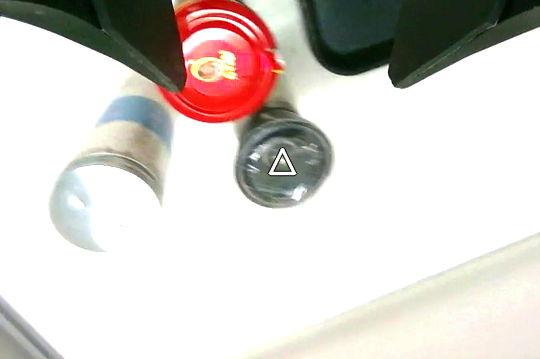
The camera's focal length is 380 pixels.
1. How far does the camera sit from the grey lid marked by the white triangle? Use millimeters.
roughly 229 mm
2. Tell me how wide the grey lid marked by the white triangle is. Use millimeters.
roughly 61 mm
